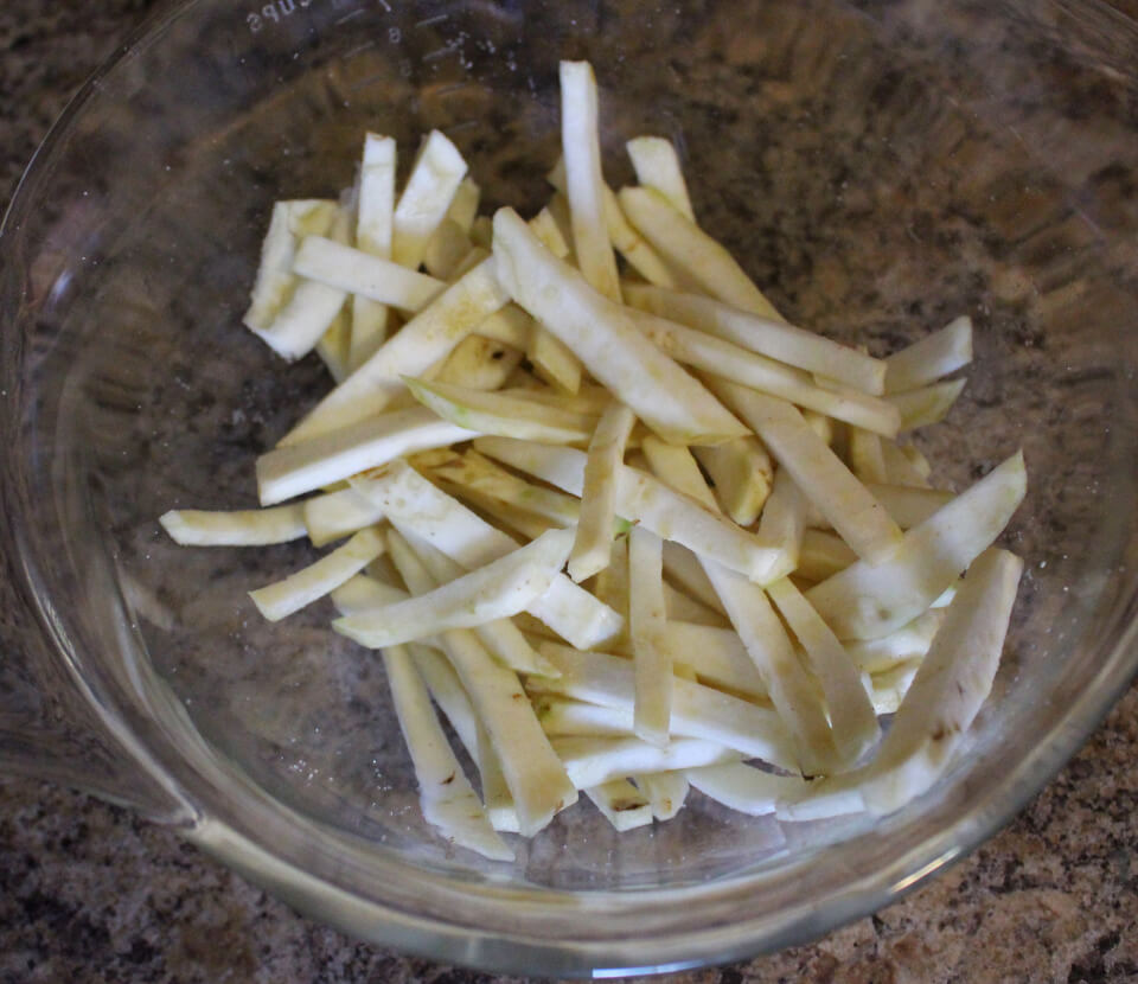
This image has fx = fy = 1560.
depth to the white vegetable stick at [774, 665] = 29.5 cm.
